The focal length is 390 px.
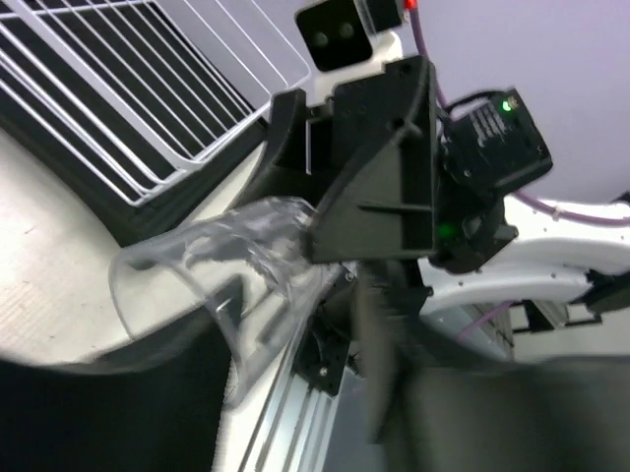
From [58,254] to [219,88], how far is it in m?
0.308

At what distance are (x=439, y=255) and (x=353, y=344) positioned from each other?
25.4 centimetres

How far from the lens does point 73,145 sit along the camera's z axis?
0.328m

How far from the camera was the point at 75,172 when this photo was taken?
1.071 ft

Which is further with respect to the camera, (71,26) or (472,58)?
(472,58)

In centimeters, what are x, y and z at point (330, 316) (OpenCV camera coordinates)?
(1.2, 9.8, 49.1)

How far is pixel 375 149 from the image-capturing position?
169mm

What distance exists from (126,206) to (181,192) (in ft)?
0.213

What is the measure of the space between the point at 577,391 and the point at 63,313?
36.6cm

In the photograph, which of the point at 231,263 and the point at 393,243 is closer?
the point at 231,263

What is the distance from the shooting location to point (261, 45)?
2.033 ft

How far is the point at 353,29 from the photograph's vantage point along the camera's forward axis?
0.221 m

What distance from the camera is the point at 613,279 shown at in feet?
1.328

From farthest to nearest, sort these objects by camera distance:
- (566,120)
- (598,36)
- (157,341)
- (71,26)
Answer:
(566,120)
(598,36)
(71,26)
(157,341)

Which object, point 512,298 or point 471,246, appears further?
point 512,298

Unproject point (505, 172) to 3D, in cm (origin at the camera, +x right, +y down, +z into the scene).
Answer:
(11.9, -4.3, 24.7)

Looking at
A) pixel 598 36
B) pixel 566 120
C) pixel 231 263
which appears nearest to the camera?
pixel 231 263

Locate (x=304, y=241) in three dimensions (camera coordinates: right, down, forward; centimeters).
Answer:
(-0.6, 0.1, 14.2)

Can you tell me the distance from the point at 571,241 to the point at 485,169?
0.174 m

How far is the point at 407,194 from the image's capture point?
7.63 inches

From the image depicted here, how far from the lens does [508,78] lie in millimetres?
552

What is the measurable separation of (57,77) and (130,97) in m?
0.068

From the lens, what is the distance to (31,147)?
12.86 inches
